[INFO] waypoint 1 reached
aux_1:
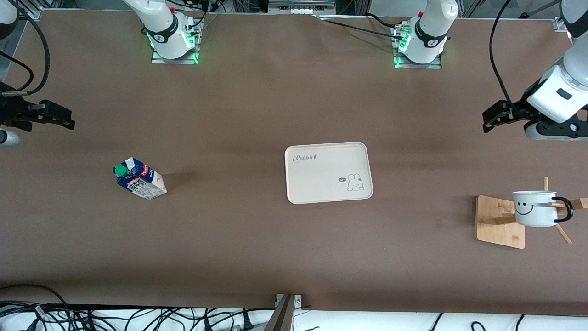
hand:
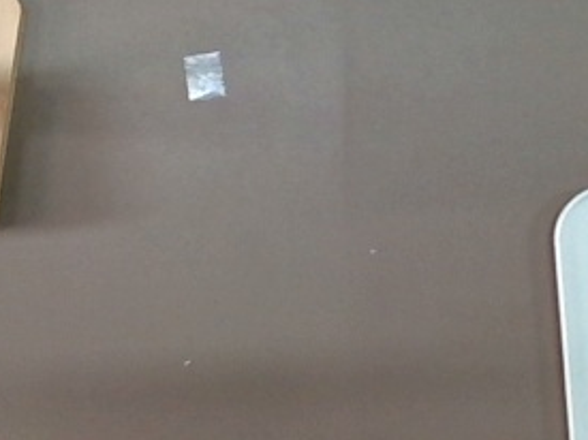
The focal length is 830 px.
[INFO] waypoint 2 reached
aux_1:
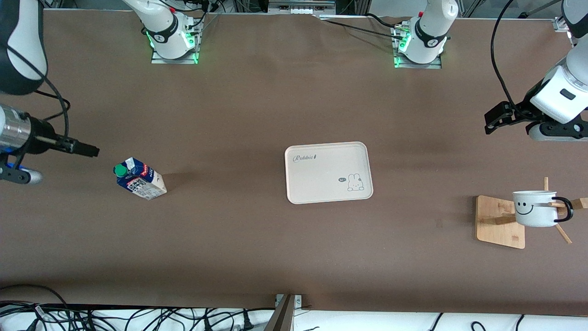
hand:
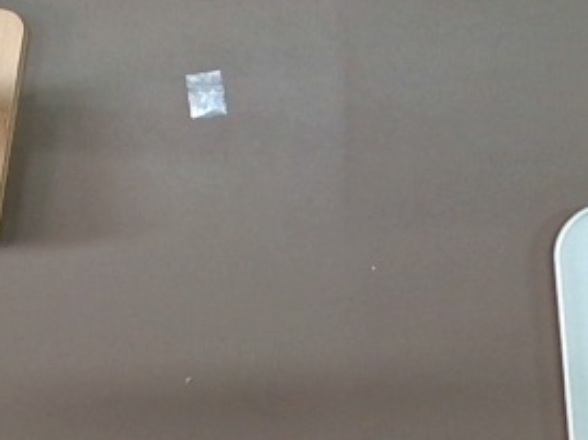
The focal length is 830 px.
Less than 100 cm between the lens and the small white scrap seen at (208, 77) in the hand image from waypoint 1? yes
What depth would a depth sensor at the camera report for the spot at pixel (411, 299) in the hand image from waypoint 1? about 56.3 cm
